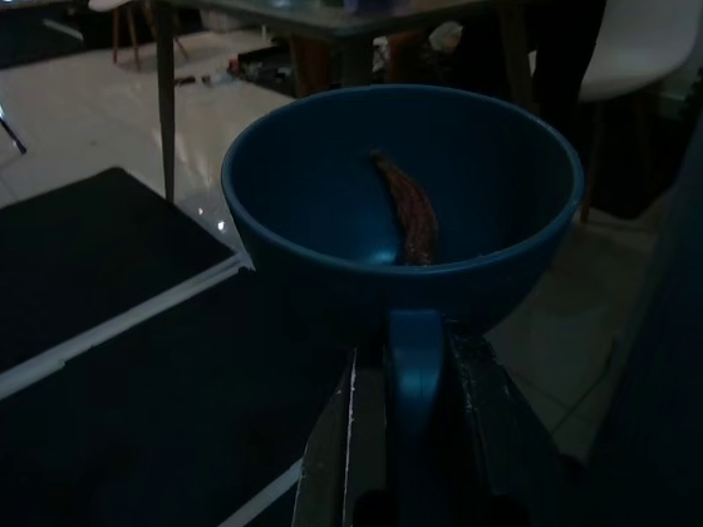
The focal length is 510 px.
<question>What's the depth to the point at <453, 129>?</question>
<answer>around 17.1 centimeters</answer>
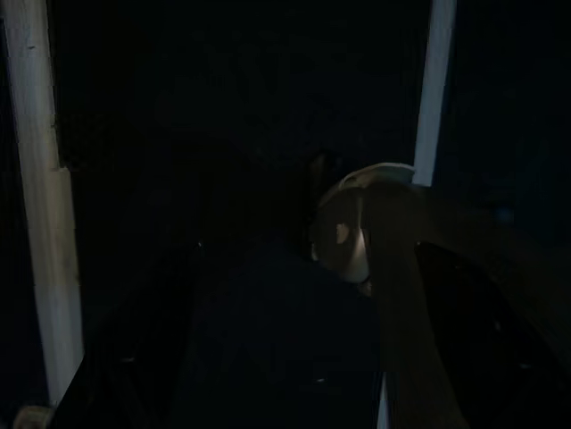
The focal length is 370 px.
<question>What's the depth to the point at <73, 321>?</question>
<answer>around 56.0 centimeters</answer>
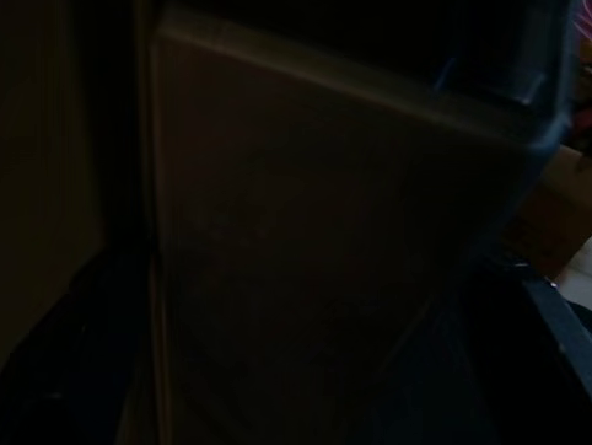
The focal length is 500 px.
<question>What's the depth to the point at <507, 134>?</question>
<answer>around 6.6 centimeters</answer>
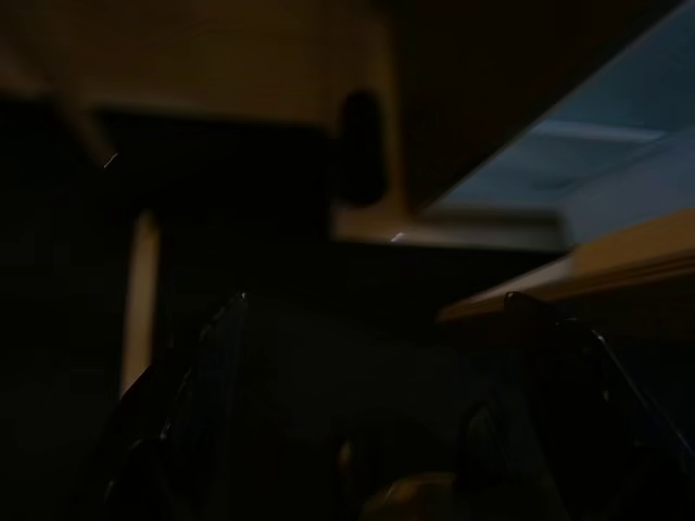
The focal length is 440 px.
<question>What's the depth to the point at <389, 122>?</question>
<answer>around 78.1 centimeters</answer>
